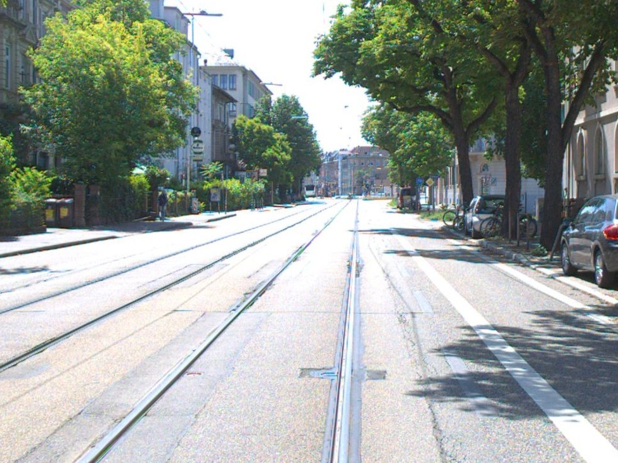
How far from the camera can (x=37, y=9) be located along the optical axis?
181ft

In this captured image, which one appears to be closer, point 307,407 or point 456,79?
point 307,407

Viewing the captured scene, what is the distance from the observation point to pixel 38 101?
50999mm

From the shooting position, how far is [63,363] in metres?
9.52

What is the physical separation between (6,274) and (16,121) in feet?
87.9

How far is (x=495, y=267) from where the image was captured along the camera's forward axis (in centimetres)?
2046

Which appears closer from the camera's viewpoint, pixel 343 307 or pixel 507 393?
pixel 507 393

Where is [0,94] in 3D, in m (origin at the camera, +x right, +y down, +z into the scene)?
(-13.99, -5.97, 47.41)

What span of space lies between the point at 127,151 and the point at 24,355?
38488 mm

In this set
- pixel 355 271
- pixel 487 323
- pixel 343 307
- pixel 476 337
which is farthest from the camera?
pixel 355 271

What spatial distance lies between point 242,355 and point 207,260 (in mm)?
13151

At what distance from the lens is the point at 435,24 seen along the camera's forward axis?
97.9 feet

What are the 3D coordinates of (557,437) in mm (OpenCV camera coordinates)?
(1553, 1231, 6352)

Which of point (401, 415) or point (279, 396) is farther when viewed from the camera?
point (279, 396)

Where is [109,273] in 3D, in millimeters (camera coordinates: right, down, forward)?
(-3750, 742, 19684)

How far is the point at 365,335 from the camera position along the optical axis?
35.8ft

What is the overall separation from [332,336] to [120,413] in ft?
12.4

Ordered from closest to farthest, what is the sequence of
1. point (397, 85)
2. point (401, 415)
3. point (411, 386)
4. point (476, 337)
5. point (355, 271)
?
point (401, 415) < point (411, 386) < point (476, 337) < point (355, 271) < point (397, 85)

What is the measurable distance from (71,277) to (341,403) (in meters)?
12.0

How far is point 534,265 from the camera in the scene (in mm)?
21506

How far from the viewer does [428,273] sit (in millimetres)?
18857

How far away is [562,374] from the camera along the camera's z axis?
879 centimetres

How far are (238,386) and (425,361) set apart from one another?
6.41 feet
